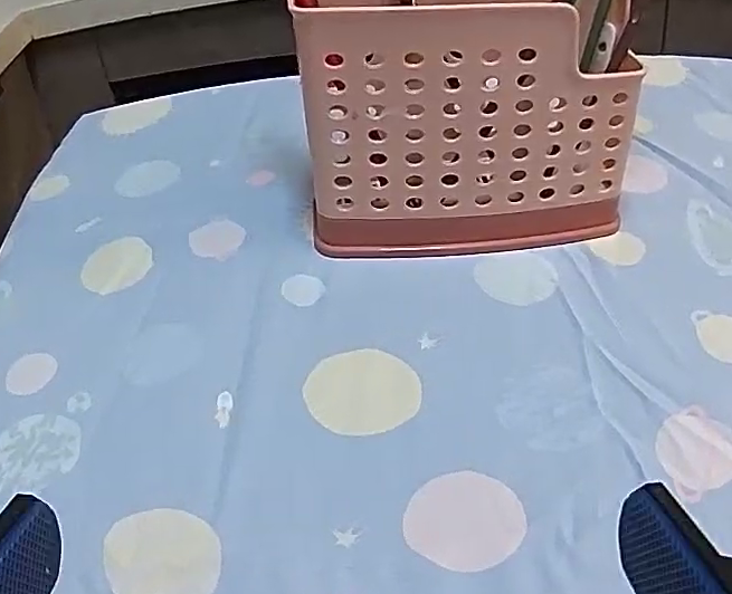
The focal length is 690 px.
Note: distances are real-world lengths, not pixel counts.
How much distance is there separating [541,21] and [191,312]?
23.2 cm

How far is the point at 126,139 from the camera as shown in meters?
0.51

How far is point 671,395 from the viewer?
302 millimetres

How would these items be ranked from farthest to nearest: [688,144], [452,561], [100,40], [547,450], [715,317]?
[100,40], [688,144], [715,317], [547,450], [452,561]

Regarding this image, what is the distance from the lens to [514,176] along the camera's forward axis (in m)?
0.36

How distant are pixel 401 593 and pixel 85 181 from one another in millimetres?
377

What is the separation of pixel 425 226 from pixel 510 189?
5.1 centimetres

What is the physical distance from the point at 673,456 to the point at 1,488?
30.4 centimetres

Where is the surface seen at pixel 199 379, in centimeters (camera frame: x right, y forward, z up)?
(-8.0, 32.5, -4.0)

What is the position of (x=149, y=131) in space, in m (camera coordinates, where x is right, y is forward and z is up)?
(-0.169, 0.510, 0.130)

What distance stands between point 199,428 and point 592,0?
12.16 inches

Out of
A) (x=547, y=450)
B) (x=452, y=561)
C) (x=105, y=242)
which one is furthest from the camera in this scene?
(x=105, y=242)

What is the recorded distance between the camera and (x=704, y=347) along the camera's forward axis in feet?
1.05

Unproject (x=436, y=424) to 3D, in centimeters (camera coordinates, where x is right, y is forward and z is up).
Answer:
(3.1, 29.9, -5.6)

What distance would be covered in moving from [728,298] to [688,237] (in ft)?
0.18

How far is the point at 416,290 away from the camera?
0.36 metres

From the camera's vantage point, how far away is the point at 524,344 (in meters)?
0.33

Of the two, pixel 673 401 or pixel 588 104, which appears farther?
pixel 588 104

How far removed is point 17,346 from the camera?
1.142ft

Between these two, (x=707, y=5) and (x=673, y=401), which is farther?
(x=707, y=5)

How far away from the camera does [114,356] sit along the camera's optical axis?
33.9 cm

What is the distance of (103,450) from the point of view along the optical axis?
29.4 cm
